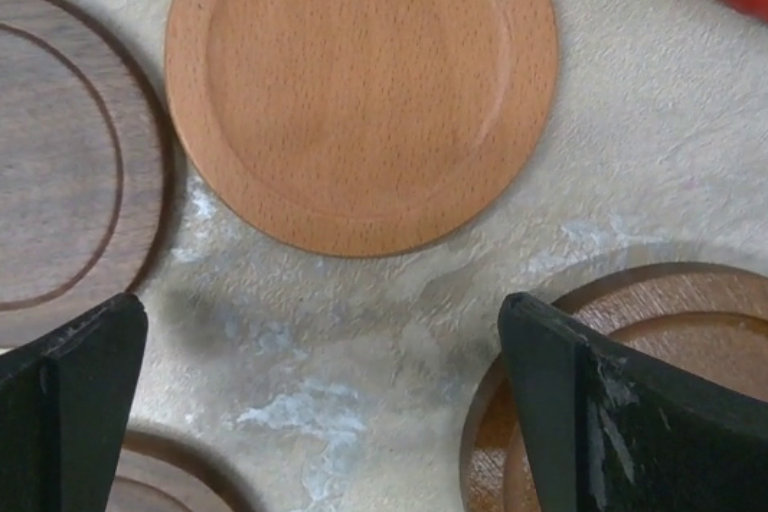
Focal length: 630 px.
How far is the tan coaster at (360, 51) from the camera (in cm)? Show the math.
Real size ≈ 8.8 cm
Opposite edges: (166, 70), (555, 70)
Size in the image = 555 − 166 = 389 px
Depth = focal length × real size ÷ size in the image = 630 × 8.8 ÷ 389 = 14.3 cm
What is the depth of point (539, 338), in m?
0.125
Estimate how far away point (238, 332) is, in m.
0.162
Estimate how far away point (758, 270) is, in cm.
15.5
